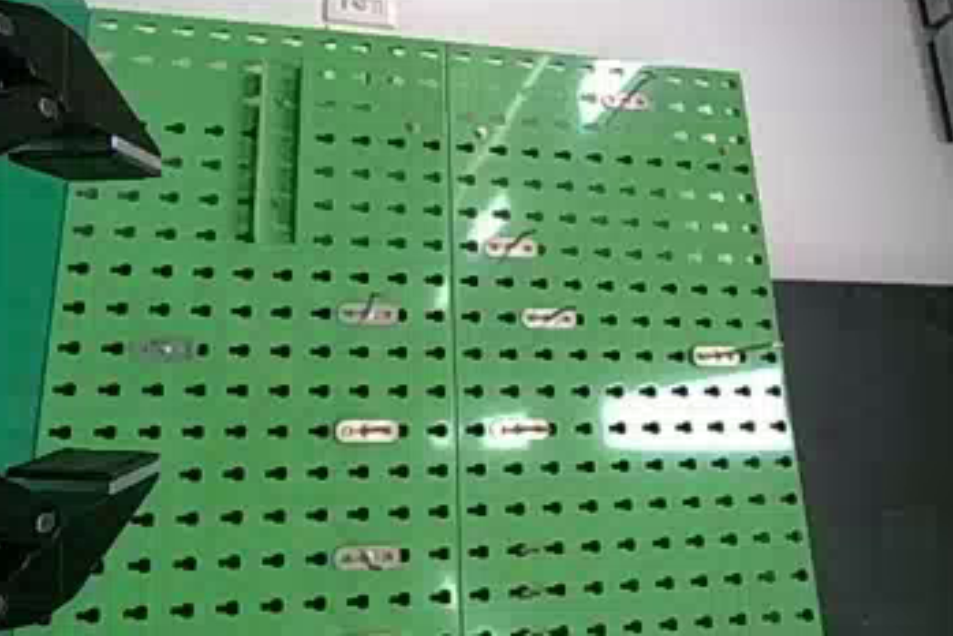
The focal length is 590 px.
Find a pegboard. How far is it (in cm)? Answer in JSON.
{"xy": [386, 315], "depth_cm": 86.2}
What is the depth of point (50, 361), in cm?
78.0
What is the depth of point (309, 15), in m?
1.073
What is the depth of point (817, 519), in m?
0.975
